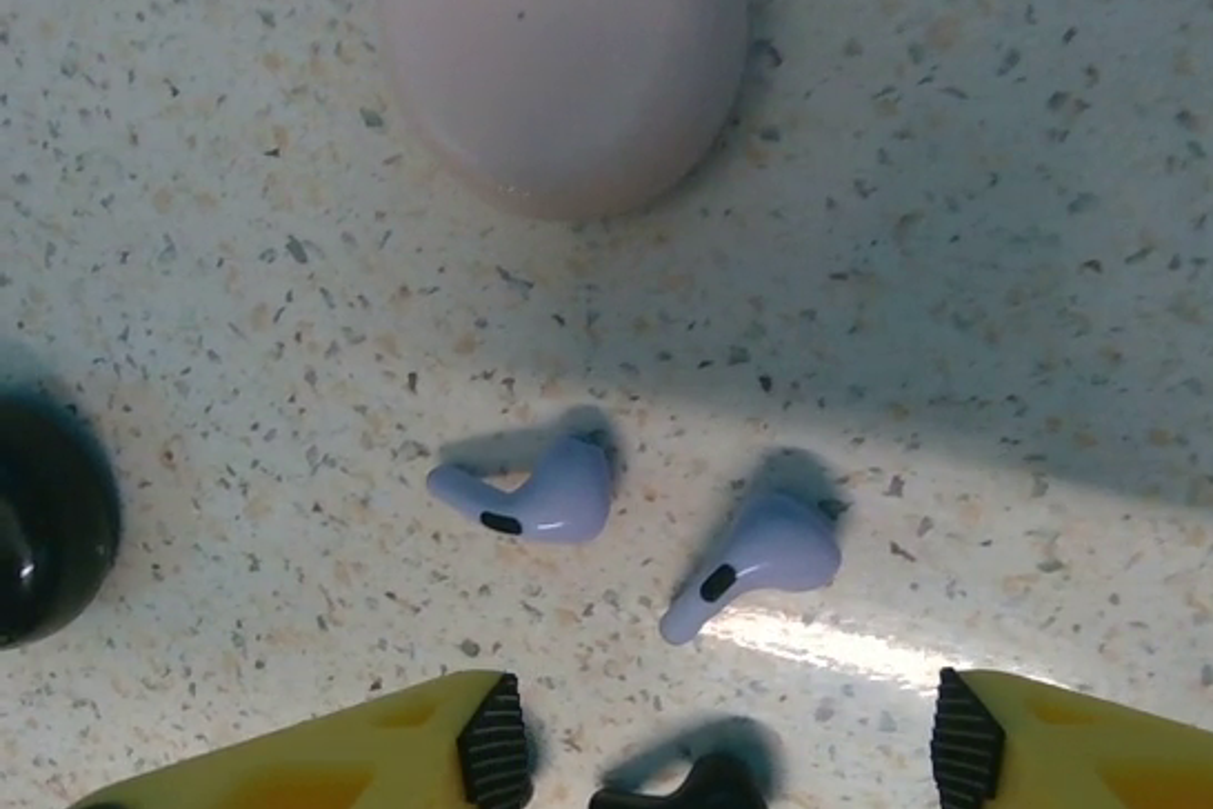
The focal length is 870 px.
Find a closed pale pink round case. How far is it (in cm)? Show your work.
Location: (567, 25)
Edge pixels: (381, 34), (749, 34)
Span in the image = 749 - 381 = 368 px
True span ≈ 4.8 cm
Distance = focal length · true span / span in the image = 870 · 4.8 / 368 = 11.3 cm
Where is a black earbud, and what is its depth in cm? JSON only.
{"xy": [685, 807], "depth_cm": 13.7}
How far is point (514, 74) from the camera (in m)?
0.108
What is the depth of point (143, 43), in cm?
14.4
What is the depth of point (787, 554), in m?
0.122
